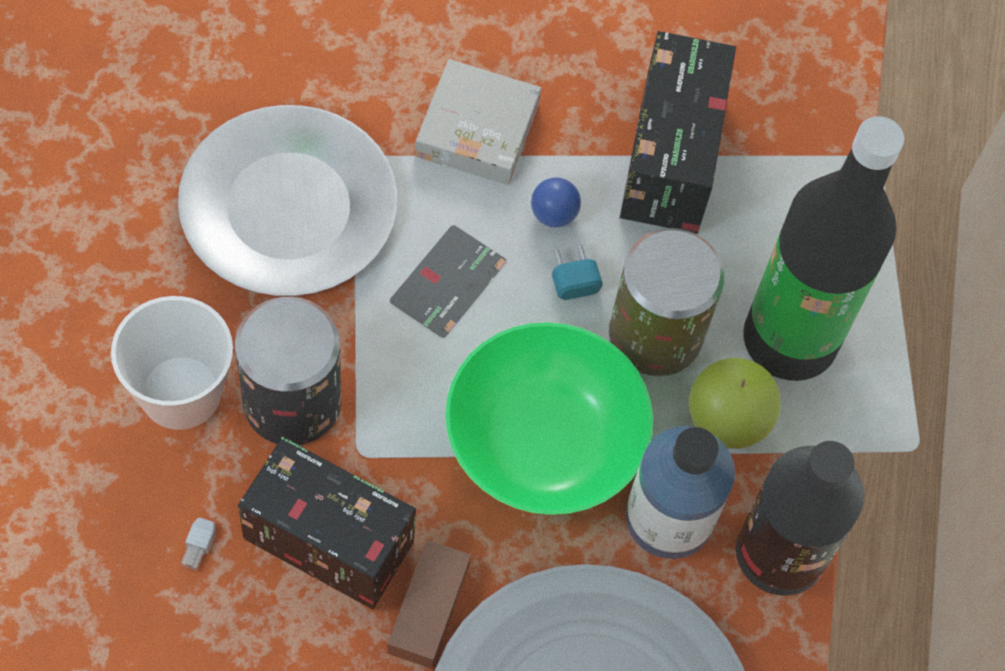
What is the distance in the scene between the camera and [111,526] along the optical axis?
1.46 metres

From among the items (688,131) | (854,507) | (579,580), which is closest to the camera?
(854,507)

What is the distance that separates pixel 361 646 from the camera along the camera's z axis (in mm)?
1428

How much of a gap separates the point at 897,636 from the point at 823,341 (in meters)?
0.89

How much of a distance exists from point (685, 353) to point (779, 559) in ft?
0.60

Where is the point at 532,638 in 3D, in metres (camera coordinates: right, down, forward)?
(0.022, 0.218, 1.431)

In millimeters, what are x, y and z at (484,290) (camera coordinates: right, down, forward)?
(-14, -35, 1557)

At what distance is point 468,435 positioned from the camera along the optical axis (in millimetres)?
1482

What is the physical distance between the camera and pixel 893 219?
1381 mm

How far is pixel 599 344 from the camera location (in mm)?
1495

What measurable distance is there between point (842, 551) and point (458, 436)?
3.159ft

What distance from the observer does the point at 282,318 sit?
4.640 ft

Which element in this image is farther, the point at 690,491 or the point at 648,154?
the point at 648,154

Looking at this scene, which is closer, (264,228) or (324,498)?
(324,498)

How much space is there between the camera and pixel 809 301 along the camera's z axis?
142.2 centimetres

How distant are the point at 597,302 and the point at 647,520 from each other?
0.681ft

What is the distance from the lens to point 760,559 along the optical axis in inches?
56.09
